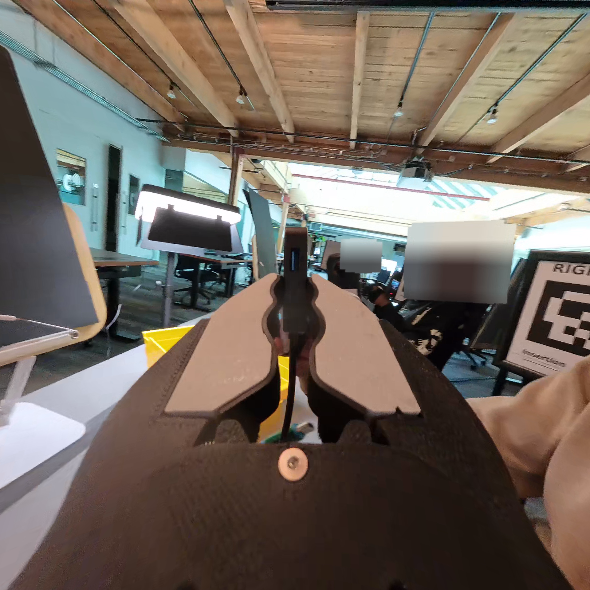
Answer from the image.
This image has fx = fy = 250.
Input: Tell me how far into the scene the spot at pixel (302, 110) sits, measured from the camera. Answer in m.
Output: approximately 4.301 meters
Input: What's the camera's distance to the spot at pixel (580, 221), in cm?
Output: approximately 472.5 centimeters
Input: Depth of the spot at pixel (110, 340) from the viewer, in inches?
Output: approximately 85.9 inches
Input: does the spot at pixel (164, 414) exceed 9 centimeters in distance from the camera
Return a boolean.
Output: false
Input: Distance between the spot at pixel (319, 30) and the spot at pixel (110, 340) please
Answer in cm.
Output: approximately 385.4 centimeters
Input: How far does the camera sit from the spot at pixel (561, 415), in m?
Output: approximately 0.321 meters
